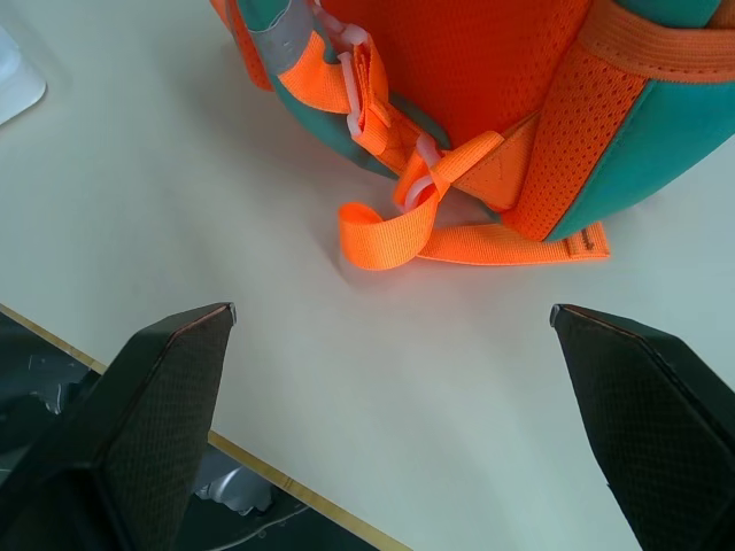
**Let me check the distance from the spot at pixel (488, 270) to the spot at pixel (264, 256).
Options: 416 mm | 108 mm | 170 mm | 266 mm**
108 mm

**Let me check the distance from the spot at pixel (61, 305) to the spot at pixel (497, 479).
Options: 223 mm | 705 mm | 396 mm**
223 mm

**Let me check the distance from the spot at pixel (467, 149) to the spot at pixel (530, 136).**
22 mm.

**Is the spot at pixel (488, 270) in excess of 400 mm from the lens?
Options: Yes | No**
No

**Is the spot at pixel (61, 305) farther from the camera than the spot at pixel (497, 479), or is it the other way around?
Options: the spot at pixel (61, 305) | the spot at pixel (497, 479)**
the spot at pixel (61, 305)

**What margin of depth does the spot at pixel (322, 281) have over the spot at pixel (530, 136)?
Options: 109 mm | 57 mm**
57 mm

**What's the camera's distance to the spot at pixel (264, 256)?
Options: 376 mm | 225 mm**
225 mm

